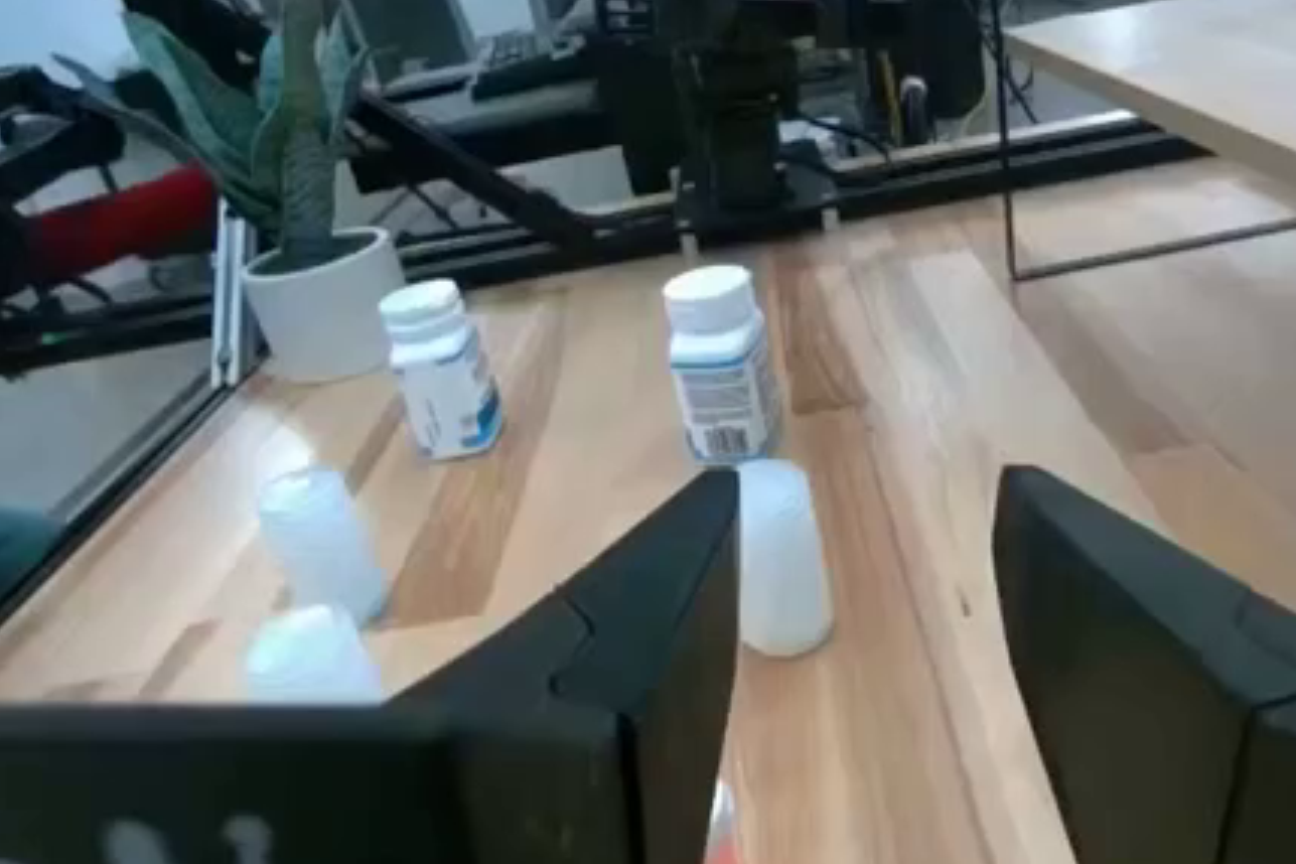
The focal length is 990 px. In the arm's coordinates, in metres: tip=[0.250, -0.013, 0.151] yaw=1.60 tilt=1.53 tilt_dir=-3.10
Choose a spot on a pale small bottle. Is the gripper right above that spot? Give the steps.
Pale small bottle: at (306, 518)
Going straight down, the gripper lands: below the image
Offset right in the image ≈ -0.212 m
Offset up in the image ≈ 0.220 m
Image right, in the arm's axes = (cos(yaw), sin(yaw)) = (cos(1.60), sin(1.60)) = (-0.029, 1.000)
Image up, in the arm's axes = (-sin(yaw), cos(yaw)) = (-1.000, -0.029)
Move = offset right · image right + offset up · image up = -0.212 · (-0.029, 1.000) + 0.220 · (-1.000, -0.029) = (-0.214, -0.218) m
Target = tip + move = (0.250, -0.013) + (-0.214, -0.218) = (0.036, -0.231) m
Distance to move = √((-0.214)² + (-0.218)²) = 0.305 m
Lined up (within 0.02 m)? 0.305 ≥ 0.02, so no
